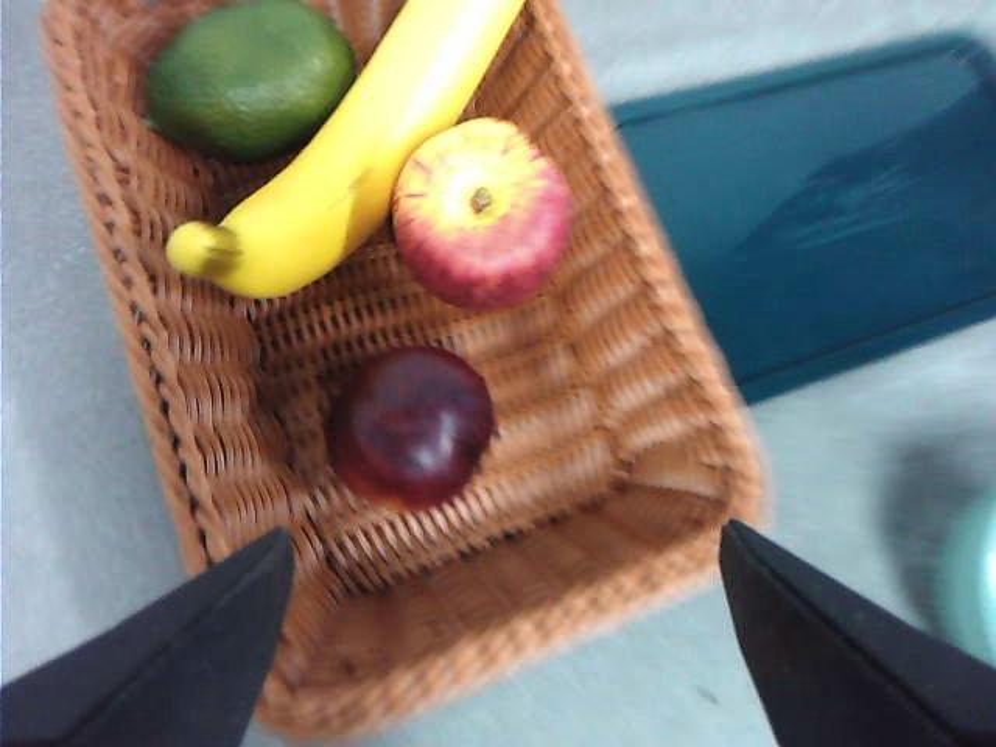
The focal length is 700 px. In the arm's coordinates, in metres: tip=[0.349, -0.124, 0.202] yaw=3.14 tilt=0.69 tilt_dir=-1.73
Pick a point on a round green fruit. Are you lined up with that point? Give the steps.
Round green fruit: at (249, 75)
Where the gripper would land if it went straight down: (464, 579)
Offset right in the picture ≈ -0.086 m
Offset up in the picture ≈ 0.182 m
Picture right, in the arm's axes = (cos(yaw), sin(yaw)) = (cos(3.14), sin(3.14)) = (-1.000, 0.002)
Picture up, in the arm's axes = (-sin(yaw), cos(yaw)) = (-0.002, -1.000)
Move = offset right × picture right + offset up × picture up = -0.086 × (-1.000, 0.002) + 0.182 × (-0.002, -1.000) = (0.086, -0.182) m
Goal = tip + move = (0.349, -0.124) + (0.086, -0.182) = (0.435, -0.306) m
Distance to move = √(0.086² + (-0.182)²) = 0.201 m
Lined up (within 0.02 m)? 0.201 ≥ 0.02, so no
